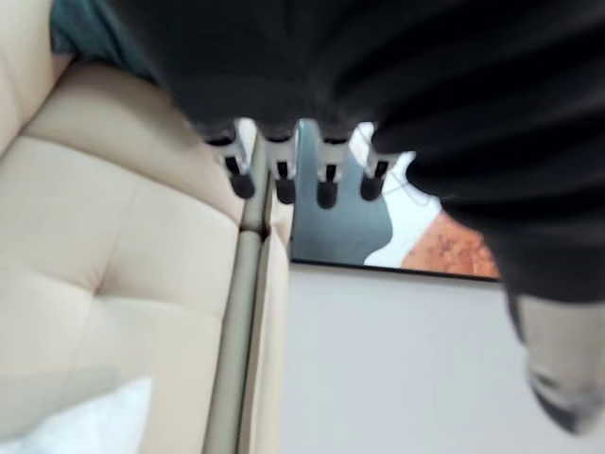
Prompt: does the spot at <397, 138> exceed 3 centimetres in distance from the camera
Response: yes

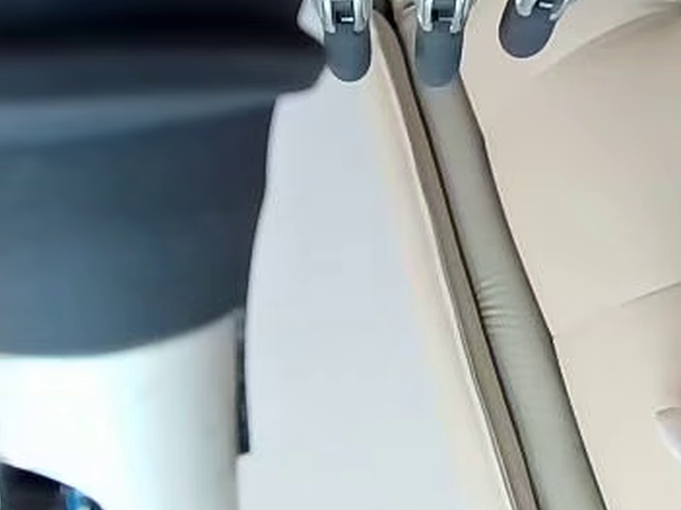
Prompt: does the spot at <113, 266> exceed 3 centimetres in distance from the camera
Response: yes

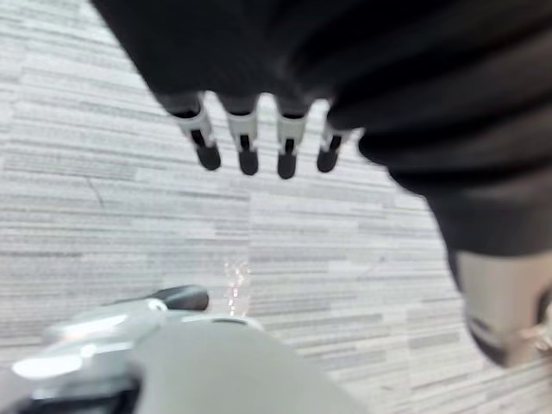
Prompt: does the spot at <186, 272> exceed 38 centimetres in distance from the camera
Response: yes

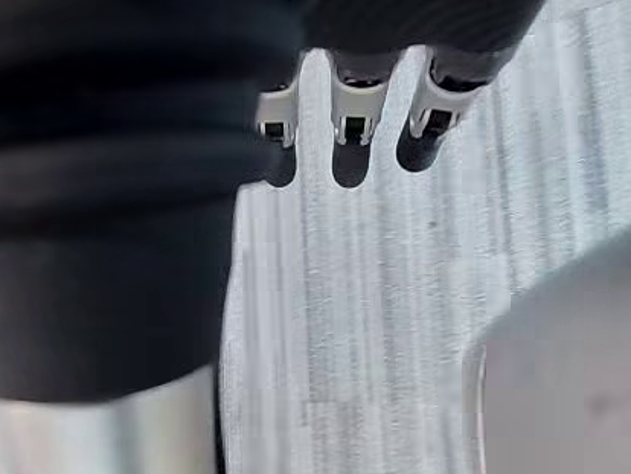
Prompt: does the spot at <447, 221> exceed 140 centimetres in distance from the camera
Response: no

